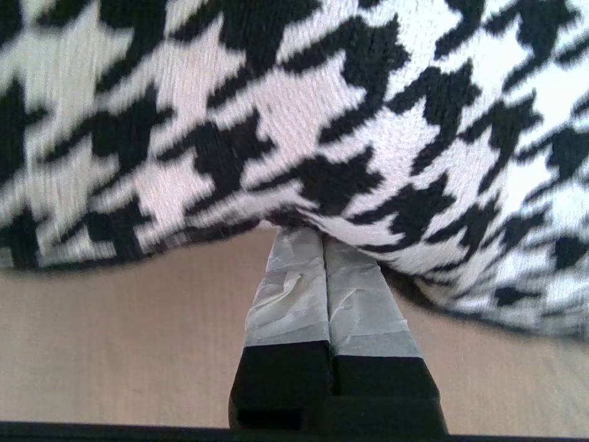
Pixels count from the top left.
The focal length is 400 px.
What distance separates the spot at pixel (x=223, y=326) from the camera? 29cm
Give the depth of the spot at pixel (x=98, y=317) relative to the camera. 27cm
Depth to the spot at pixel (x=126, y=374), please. 27cm
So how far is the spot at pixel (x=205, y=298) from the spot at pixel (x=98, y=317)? 7cm
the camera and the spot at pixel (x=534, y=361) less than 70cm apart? yep
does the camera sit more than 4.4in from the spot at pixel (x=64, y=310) yep
